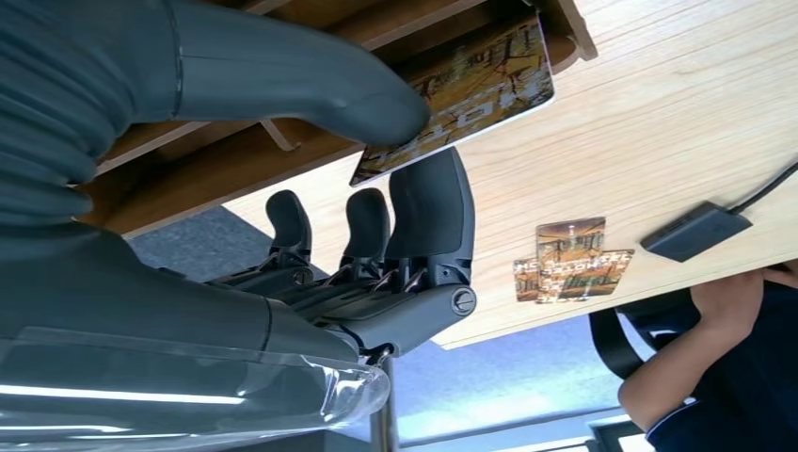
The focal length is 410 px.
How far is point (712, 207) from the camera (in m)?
0.375
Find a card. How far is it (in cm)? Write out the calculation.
Position in the image: (588, 282)
Edge pixels: (561, 302), (630, 258)
Apparent size = √((630 - 561)² + (302 - 258)²) = 82 px
Actual size ≈ 8.9 cm
Distance = focal length × actual size / apparent size = 410 × 8.9 / 82 = 44.5 cm
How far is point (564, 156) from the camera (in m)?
0.310
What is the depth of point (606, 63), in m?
0.254
